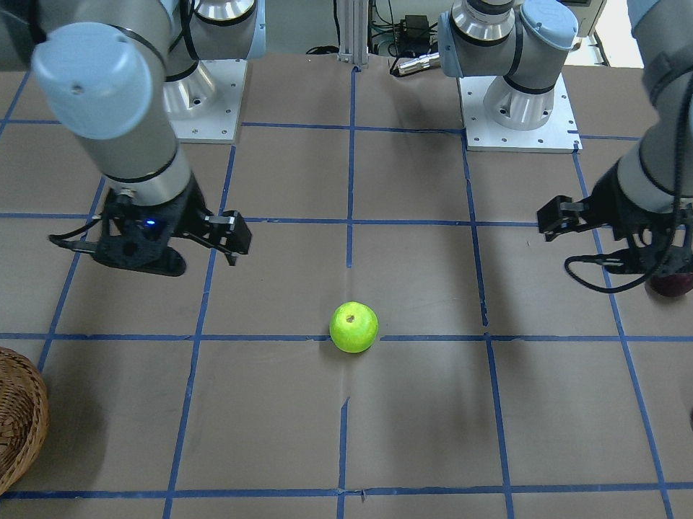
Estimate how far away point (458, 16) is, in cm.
89.7
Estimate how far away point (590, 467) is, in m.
0.766
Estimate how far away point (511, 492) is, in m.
0.744
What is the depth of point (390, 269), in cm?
92.3
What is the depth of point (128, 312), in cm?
86.1
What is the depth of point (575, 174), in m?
1.053
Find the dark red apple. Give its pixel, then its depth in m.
(663, 285), 0.888 m
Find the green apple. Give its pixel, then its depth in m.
(354, 326), 0.791 m
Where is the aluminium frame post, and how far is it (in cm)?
(353, 14), 108.8 cm
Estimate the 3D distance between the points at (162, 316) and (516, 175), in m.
0.735
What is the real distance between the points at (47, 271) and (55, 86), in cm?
66.0
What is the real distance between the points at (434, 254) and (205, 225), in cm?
48.1
